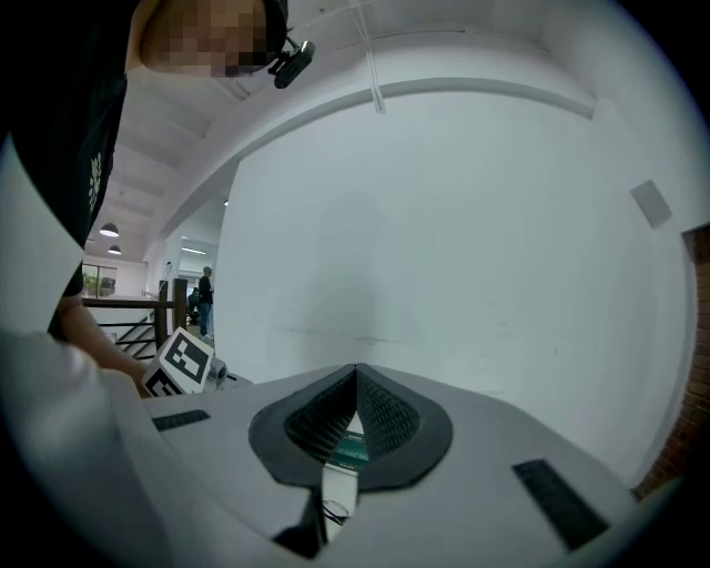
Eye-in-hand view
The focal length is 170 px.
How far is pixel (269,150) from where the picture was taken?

796 mm.

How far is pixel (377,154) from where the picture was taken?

544 mm.

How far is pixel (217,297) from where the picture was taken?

817 mm.

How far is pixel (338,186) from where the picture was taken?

586 mm.

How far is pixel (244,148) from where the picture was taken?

838 mm.

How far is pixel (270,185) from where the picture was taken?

735 mm.

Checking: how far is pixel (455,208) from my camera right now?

Estimated at 437 mm.

